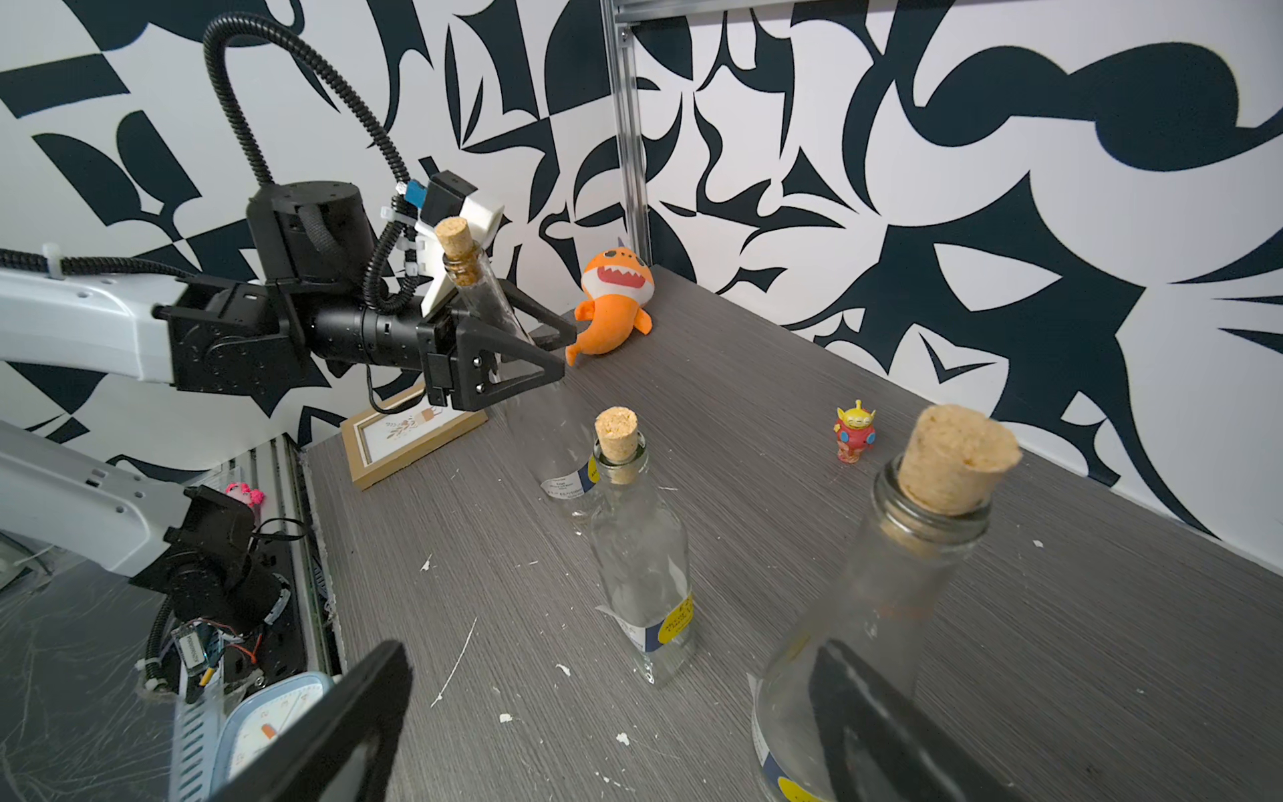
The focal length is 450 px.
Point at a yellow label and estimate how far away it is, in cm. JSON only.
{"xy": [679, 619], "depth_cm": 32.7}
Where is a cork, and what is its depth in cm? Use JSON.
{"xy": [959, 455], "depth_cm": 11.0}
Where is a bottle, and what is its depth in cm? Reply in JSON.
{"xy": [924, 524], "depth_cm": 12.3}
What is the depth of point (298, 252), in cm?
30.3
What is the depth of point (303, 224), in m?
0.291
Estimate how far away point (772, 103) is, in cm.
60.2
